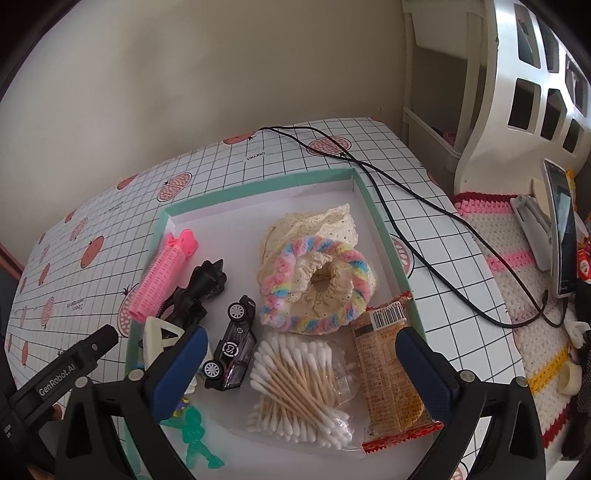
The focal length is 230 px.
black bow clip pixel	(201, 292)
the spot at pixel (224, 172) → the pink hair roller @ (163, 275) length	20.3 cm.
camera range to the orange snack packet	11.2 cm.
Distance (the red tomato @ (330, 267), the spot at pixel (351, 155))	Red tomato not found.
